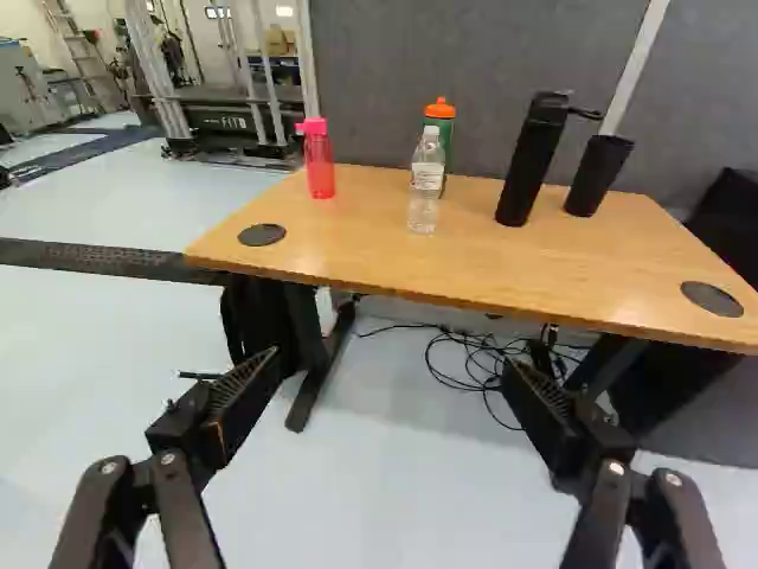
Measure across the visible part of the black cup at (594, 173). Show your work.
True size ≈ 7.8 cm
Edges: (579, 166), (611, 182)
Size in pixels = √((611 − 579)² + (182 − 166)²) = 36 px
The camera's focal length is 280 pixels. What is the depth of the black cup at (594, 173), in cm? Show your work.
Distance from the camera = focal length × true size / size in pixels = 280 × 7.8 / 36 = 60.7 cm
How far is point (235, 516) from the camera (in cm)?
78.9
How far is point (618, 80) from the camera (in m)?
0.705
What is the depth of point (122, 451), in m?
0.913
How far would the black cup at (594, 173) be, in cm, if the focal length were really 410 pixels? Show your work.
Distance from the camera = focal length × true size / size in pixels = 410 × 7.8 / 36 = 88.8 cm
